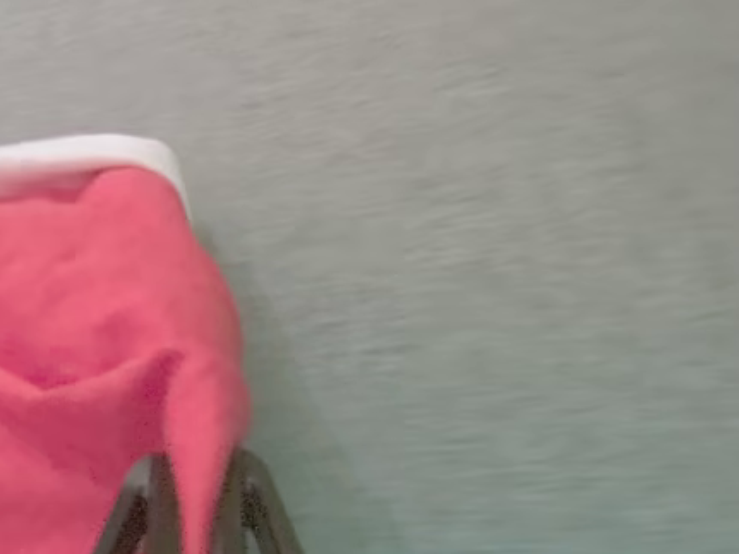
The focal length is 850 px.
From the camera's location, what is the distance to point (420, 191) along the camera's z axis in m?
0.191

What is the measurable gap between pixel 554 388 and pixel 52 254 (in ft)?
0.298

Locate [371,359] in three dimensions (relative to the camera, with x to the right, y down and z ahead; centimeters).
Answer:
(0.0, 1.6, 16.4)

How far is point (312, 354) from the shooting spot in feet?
0.543

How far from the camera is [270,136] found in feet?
0.682

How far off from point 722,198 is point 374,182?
0.219ft

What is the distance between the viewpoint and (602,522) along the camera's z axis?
141 millimetres

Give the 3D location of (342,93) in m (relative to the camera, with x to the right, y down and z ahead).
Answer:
(-0.008, -0.044, 0.216)

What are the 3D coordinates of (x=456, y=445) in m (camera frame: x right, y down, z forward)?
(0.015, 0.029, 0.152)

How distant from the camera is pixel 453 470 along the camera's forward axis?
0.148 meters

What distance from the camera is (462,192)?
18.9 centimetres

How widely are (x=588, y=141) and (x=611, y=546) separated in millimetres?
90

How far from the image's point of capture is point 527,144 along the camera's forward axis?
19.7cm

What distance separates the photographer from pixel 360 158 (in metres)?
0.200

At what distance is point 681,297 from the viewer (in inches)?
6.60

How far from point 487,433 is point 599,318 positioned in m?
0.031
